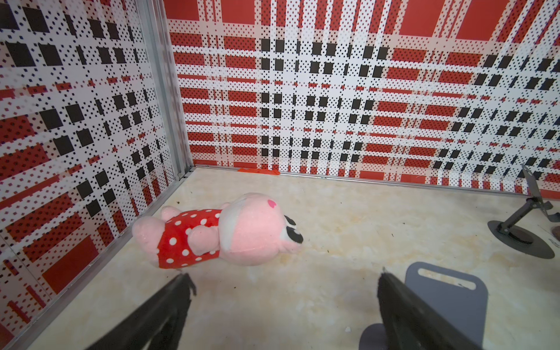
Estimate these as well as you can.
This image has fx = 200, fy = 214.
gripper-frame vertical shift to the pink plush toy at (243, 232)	7.8 centimetres down.
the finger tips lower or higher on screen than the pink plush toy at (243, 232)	Lower.
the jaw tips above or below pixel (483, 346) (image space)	Above.
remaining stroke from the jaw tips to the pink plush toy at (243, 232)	12.0 centimetres.
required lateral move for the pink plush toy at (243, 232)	Left.
